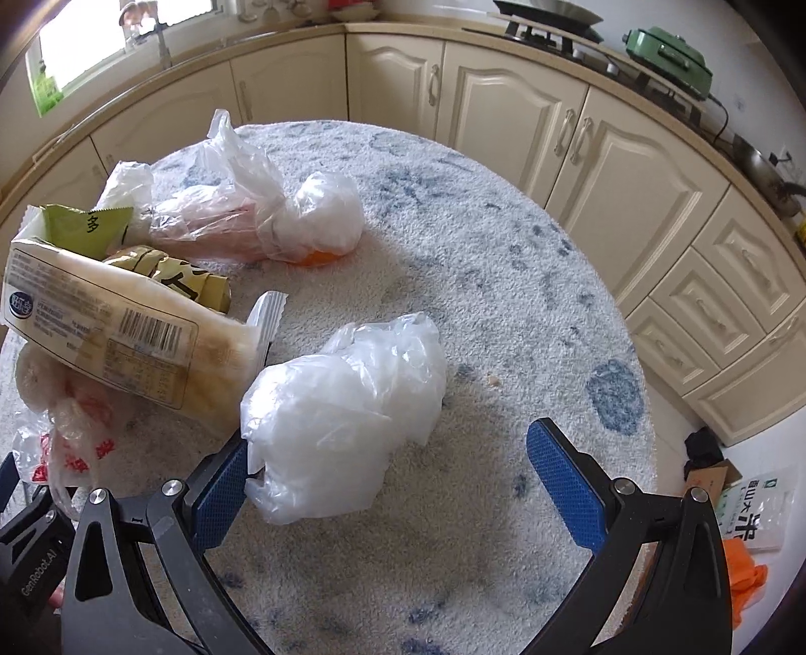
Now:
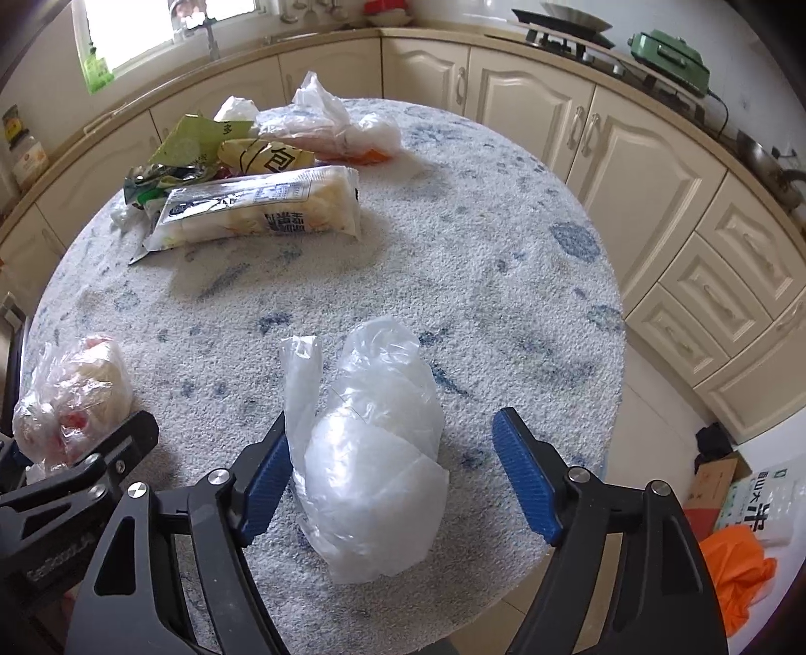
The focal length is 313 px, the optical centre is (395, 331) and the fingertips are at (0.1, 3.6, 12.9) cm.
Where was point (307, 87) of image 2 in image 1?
[212, 141]
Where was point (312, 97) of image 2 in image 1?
[217, 160]
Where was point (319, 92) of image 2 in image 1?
[227, 150]
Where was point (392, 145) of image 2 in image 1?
[348, 235]
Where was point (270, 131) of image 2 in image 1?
[162, 228]
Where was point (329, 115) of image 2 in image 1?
[245, 190]
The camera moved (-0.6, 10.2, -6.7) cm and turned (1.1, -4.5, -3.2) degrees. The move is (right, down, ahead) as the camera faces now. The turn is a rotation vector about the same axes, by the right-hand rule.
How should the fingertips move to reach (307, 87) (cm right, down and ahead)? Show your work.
Match in image 1: (212, 141)
Lens distortion: too large to triangulate
Estimated depth ≈ 19.2 cm
Right of the camera ≈ -7.4 cm
Down from the camera ≈ -20.2 cm
Offset = (right, down, depth) − fingertips = (-7.4, -20.2, 19.2) − (0.1, 3.6, 12.9) = (-7.5, -23.8, 6.3) cm
Between the fingers? no
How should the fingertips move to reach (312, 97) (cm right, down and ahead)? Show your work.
Match in image 1: (217, 160)
Lens distortion: too large to triangulate
Estimated depth ≈ 19.2 cm
Right of the camera ≈ -6.7 cm
Down from the camera ≈ -18.7 cm
Offset = (right, down, depth) − fingertips = (-6.7, -18.7, 19.2) − (0.1, 3.6, 12.9) = (-6.8, -22.3, 6.3) cm
Between the fingers? no
